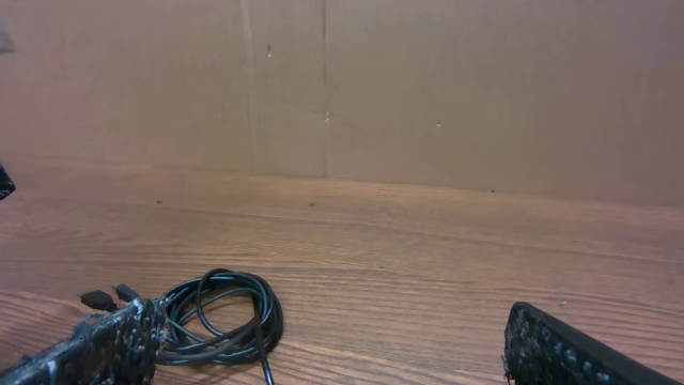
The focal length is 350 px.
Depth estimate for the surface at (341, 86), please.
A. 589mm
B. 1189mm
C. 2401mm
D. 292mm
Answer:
A
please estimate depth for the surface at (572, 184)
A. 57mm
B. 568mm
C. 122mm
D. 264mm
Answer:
B
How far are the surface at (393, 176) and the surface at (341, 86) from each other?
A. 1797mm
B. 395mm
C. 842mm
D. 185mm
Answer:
D
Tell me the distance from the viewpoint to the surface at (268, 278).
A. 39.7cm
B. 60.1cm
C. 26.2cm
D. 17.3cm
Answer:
A
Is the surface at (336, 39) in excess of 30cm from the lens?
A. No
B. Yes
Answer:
B
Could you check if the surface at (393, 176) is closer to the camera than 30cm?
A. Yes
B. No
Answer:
B
